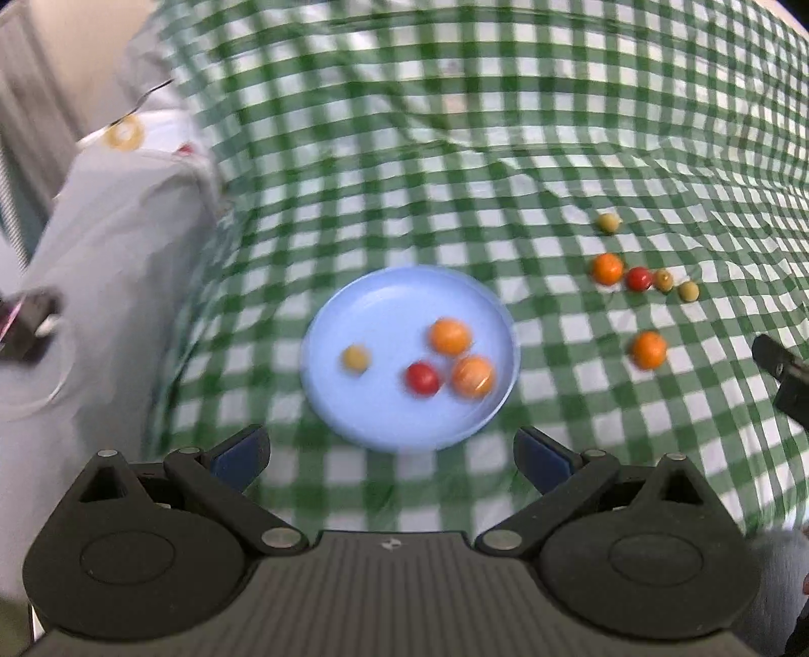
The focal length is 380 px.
In physical terms, which is narrower: the red fruit @ (422,379) or the light blue plate @ (386,311)?
red fruit
Thinking about the red fruit @ (422,379), would the cloth @ (470,138) need to go farther away from the camera or closer to the camera to end up in the same spot?
closer
In the wrist camera image, does the cloth @ (470,138) need to be moved right or left to be at the orange fruit @ (650,347)?
right
To get the cloth @ (470,138) onto the red fruit @ (422,379), is the required image direction down or up?
down
Versus the orange fruit @ (650,347), is the light blue plate @ (386,311) further right or further left in the image?
left
